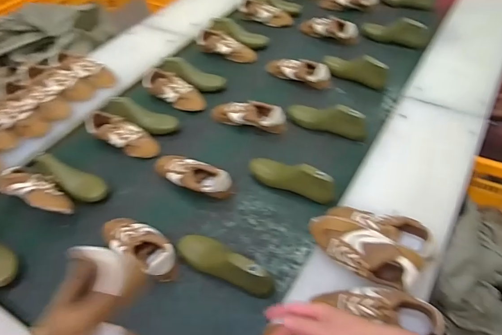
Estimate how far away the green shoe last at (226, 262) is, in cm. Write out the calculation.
Opposite edges: (178, 240), (275, 289)
Actual size across the line of sight ≈ 23.5 cm
Apparent size = √((275 − 178)² + (289 − 240)²) = 109 px
Focal length ≈ 350 px
Distance = focal length × actual size / apparent size = 350 × 23.5 / 109 = 75.5 cm
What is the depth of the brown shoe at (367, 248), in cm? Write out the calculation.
Opposite edges: (309, 223), (417, 278)
Actual size across the line of sight ≈ 24.5 cm
Apparent size = √((417 − 309)² + (278 − 223)²) = 121 px
Distance = focal length × actual size / apparent size = 350 × 24.5 / 121 = 70.9 cm
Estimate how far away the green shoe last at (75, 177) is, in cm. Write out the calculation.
Opposite edges: (34, 161), (107, 196)
Actual size across the line of sight ≈ 21.8 cm
Apparent size = √((107 − 34)² + (196 − 161)²) = 81 px
Distance = focal length × actual size / apparent size = 350 × 21.8 / 81 = 94.2 cm
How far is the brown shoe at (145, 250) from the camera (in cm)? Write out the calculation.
Opposite edges: (104, 223), (174, 273)
Actual size across the line of sight ≈ 19.7 cm
Apparent size = √((174 − 104)² + (273 − 223)²) = 86 px
Distance = focal length × actual size / apparent size = 350 × 19.7 / 86 = 80.2 cm
